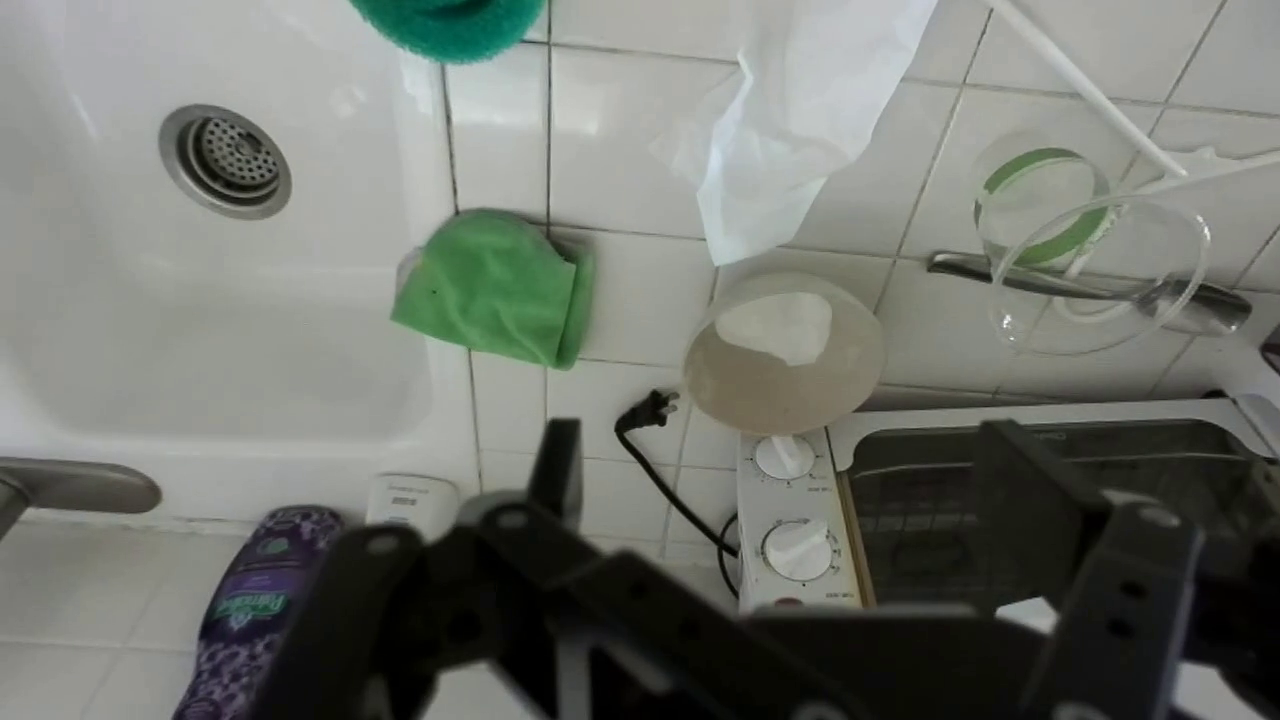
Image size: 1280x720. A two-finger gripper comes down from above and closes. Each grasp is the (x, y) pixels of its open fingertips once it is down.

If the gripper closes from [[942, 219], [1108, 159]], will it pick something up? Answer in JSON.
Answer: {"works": true}

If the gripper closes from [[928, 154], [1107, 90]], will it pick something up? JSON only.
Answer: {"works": false, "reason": "slips"}

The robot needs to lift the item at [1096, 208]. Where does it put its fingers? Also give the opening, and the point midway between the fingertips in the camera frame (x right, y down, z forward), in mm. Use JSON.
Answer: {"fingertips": [[951, 234], [1100, 137]], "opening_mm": 89, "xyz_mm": [218, -99, 422]}

